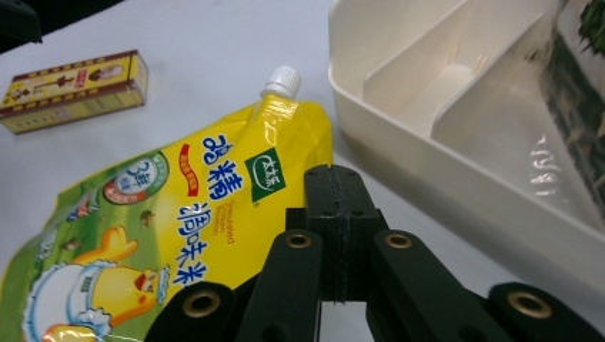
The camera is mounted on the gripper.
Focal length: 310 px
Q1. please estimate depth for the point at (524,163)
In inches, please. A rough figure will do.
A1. About 8 in

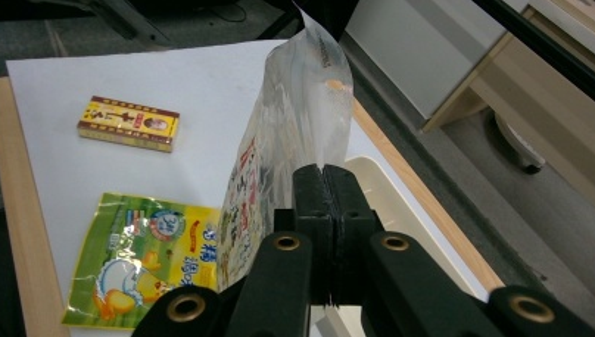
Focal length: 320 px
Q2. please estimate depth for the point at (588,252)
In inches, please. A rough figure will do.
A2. About 58 in

